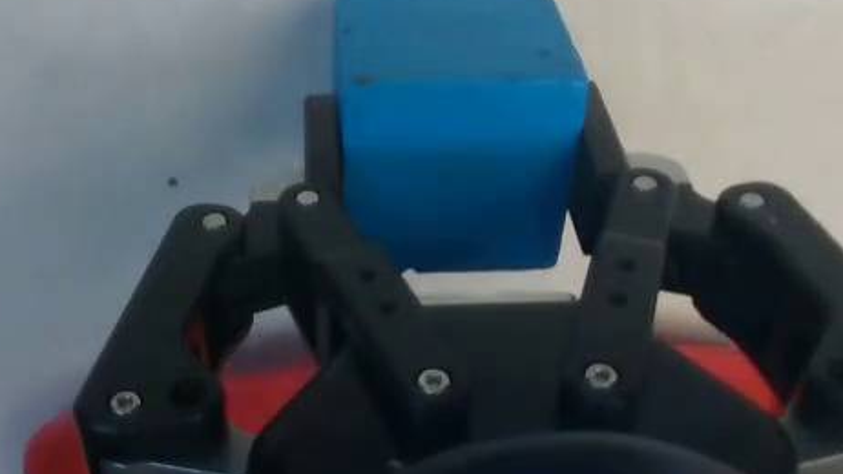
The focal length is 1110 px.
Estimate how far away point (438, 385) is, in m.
0.14
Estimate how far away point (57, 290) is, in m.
0.34
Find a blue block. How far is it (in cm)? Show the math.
Position in the image: (500, 146)
Endpoints: (341, 131), (582, 124)
Apparent size = sqrt((582 - 341)^2 + (131 - 124)^2) = 241 px
Physical size: about 4.3 cm
Depth = focal length * physical size / apparent size = 1110 * 4.3 / 241 = 19.8 cm
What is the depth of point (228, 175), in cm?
31.4
